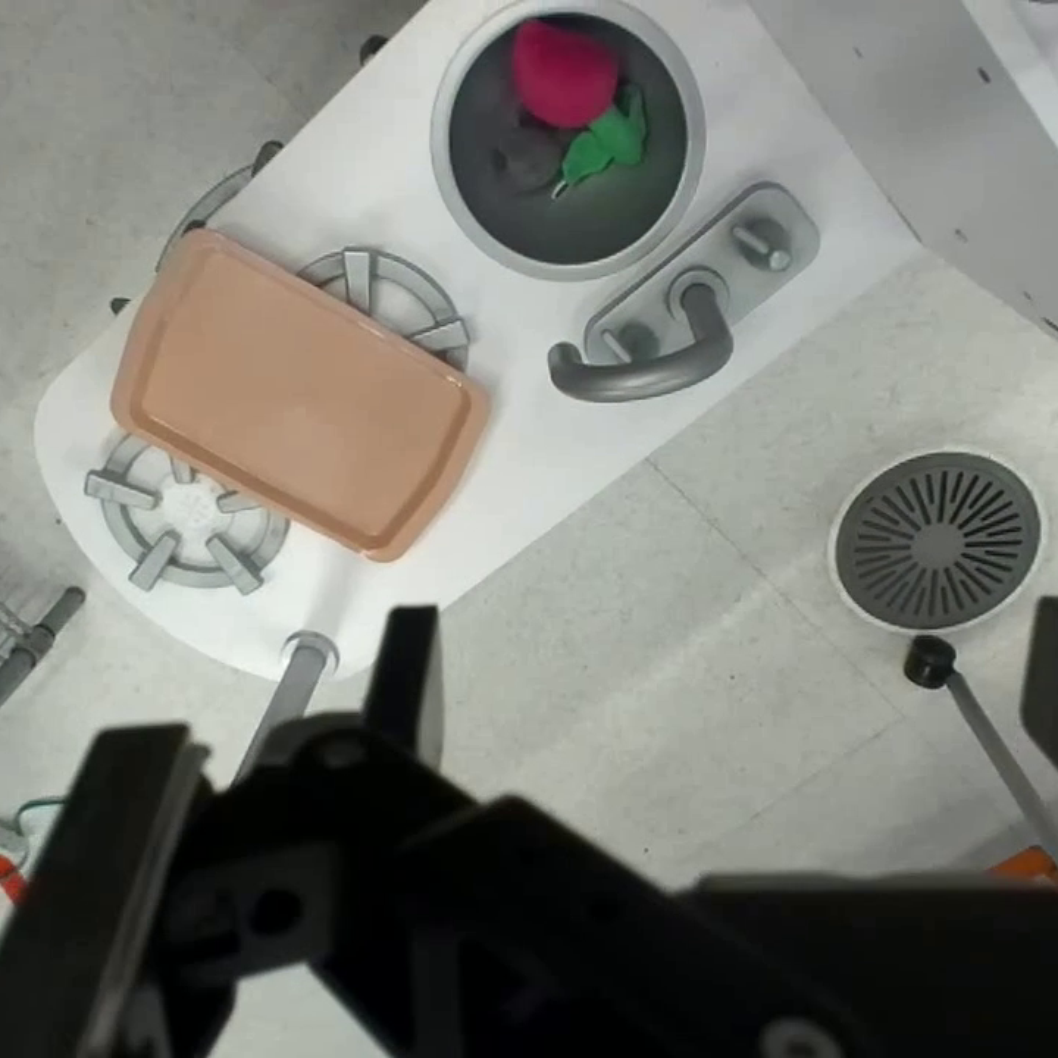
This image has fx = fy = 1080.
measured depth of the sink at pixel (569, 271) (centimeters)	66.8
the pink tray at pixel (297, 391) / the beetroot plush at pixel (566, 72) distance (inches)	10.0
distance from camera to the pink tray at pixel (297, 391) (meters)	0.688
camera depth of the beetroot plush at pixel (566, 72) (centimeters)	62.1
